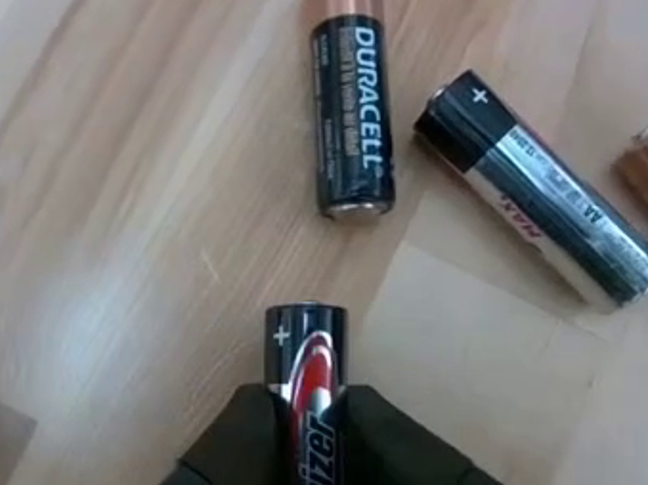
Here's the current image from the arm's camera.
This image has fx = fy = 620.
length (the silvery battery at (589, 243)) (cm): 5
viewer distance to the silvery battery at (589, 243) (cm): 10
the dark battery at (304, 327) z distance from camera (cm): 10
